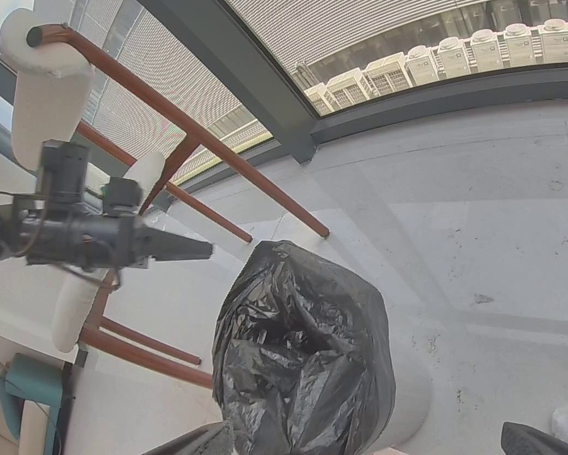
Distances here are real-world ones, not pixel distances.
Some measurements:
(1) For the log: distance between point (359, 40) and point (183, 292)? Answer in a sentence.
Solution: A straight line from point (359, 40) to point (183, 292) would be 1.081 m long.
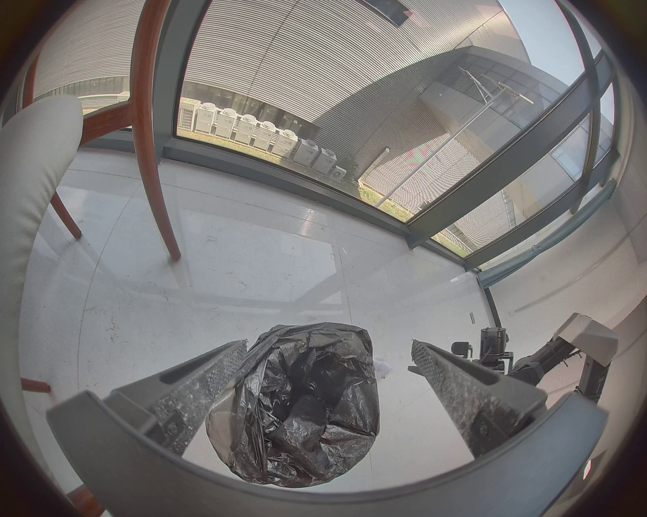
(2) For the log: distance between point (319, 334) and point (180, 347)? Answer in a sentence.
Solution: A straight line from point (319, 334) to point (180, 347) would be 0.337 m long.
